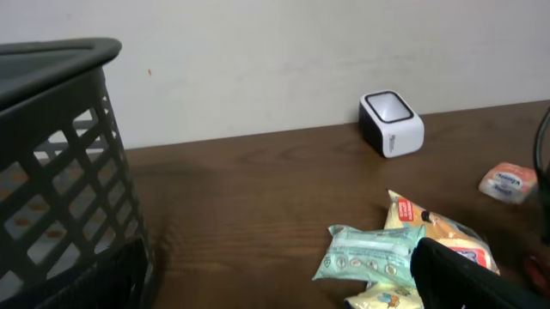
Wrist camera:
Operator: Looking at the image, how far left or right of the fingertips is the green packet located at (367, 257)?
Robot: Right 9.8 cm.
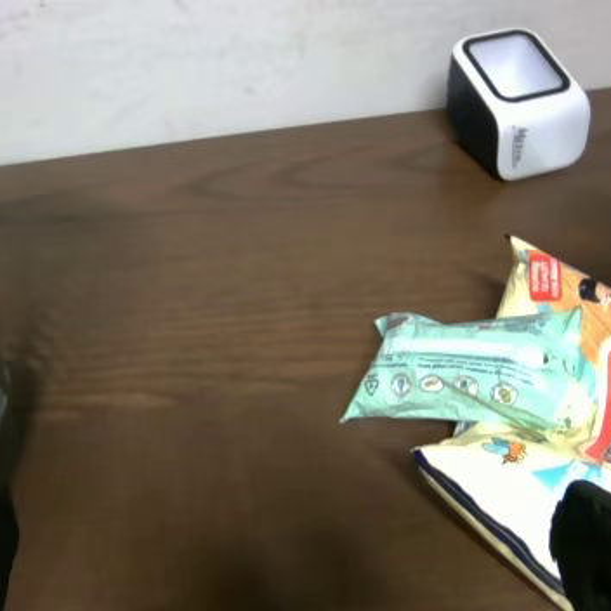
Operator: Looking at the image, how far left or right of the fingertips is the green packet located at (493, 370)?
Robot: Right 10.8 cm.
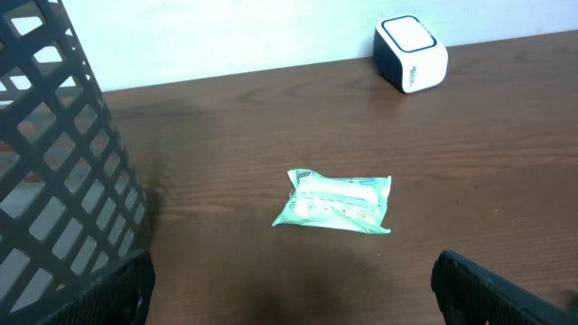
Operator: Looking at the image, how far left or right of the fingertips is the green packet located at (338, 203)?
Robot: Right 5.0 cm.
